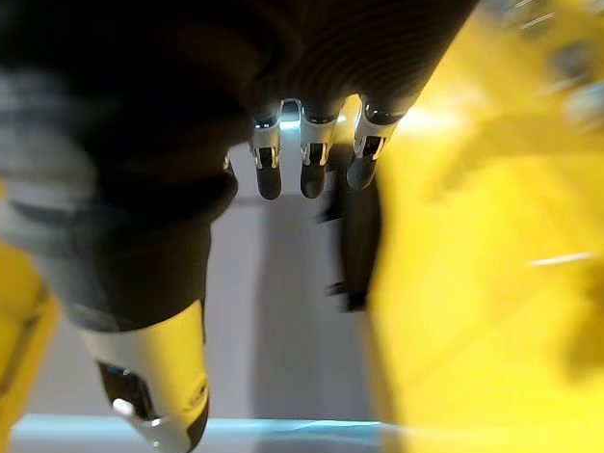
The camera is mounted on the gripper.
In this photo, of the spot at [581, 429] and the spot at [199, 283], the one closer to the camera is the spot at [199, 283].
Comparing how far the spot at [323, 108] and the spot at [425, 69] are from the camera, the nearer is the spot at [425, 69].
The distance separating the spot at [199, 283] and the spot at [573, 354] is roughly 9.4 inches.
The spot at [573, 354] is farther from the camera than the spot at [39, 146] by 5.7 inches.
